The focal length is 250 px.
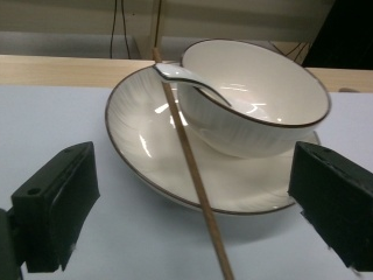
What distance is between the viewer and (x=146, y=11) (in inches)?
46.95

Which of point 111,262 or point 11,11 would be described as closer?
point 111,262

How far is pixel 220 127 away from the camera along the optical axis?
0.17m

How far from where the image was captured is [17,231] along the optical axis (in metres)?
0.06

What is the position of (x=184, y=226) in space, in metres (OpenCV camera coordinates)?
(-0.001, 0.059, 0.174)

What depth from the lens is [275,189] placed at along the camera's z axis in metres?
0.20

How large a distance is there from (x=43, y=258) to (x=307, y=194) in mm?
82

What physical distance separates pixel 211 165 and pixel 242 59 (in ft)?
0.33

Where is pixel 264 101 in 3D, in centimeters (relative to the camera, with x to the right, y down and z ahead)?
(6.9, -3.5, 23.2)

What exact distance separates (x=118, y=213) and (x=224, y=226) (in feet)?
0.24

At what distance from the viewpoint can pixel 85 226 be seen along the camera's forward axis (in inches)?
6.22

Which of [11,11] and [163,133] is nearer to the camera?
[163,133]

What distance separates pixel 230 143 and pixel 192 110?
0.114 feet

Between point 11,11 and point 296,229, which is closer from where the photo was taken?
point 296,229

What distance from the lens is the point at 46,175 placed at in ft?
0.23

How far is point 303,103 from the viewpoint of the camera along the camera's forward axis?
0.690ft

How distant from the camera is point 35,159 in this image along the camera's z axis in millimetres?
184
